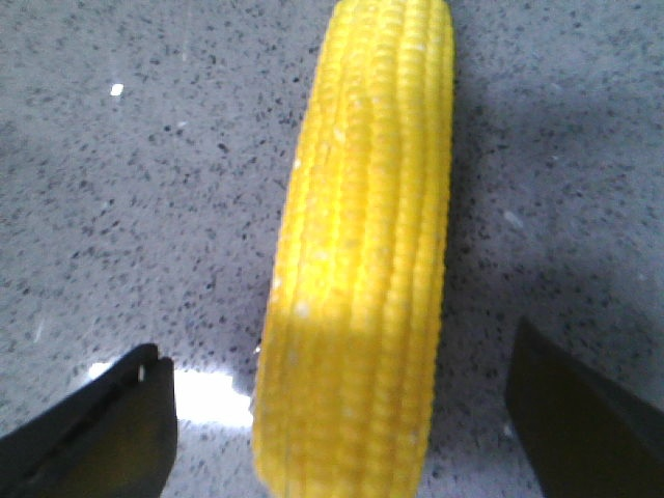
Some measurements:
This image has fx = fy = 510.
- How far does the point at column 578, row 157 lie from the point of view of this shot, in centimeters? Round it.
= 18
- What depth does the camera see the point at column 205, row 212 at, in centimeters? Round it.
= 19
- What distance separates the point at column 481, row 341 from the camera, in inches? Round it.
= 7
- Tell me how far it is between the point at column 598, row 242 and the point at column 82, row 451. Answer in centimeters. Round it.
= 17
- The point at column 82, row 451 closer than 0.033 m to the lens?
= no
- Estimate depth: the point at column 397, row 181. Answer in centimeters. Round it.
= 14
